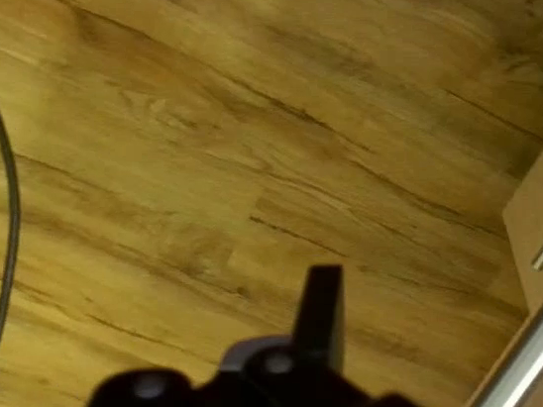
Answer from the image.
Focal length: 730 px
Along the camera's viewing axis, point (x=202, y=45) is 96.9 centimeters out.
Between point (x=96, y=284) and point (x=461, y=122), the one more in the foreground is point (x=461, y=122).
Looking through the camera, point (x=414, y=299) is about 105.9 centimeters away.
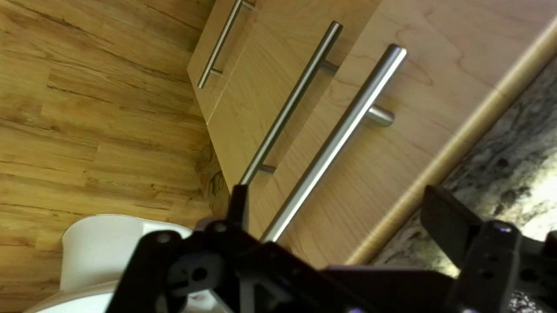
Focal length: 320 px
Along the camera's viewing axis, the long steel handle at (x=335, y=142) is 22.1 centimeters out.
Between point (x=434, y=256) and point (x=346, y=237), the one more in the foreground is point (x=434, y=256).
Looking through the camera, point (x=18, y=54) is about 75.2 centimeters away.
